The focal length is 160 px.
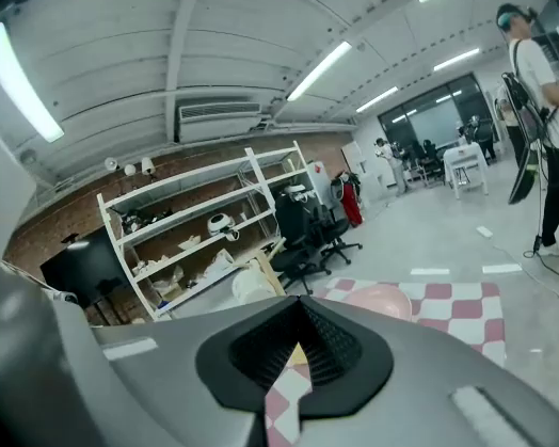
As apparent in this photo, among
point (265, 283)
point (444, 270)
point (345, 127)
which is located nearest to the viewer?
point (265, 283)

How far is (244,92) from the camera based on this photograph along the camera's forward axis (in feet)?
6.893

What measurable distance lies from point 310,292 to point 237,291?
1.515 metres

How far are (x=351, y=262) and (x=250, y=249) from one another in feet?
5.420

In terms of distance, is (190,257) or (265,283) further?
(190,257)

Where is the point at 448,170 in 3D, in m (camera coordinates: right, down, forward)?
(2.643, -0.847, 1.652)

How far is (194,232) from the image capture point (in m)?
2.354

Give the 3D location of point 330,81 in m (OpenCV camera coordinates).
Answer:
(0.905, -2.778, 2.401)

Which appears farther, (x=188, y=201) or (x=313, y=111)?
(x=313, y=111)

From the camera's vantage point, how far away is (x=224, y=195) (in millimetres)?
2050

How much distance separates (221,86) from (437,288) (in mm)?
2702

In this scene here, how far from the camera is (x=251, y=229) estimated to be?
111.02 inches

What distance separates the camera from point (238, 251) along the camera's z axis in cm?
265.0

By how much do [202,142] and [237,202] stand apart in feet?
3.810

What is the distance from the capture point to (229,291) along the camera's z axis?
92.85 inches

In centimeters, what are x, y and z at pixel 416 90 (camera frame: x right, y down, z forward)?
(396.9, -405.2, 288.2)

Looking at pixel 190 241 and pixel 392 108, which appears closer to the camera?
pixel 190 241

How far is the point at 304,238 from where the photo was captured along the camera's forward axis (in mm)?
1718

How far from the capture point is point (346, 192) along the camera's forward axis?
279.0cm

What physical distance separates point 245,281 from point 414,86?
6188 mm

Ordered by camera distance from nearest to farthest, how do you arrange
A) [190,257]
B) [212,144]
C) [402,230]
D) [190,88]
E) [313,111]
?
[190,88], [402,230], [190,257], [212,144], [313,111]

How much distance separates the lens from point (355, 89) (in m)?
2.835

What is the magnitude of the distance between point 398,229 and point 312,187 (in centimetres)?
165.4
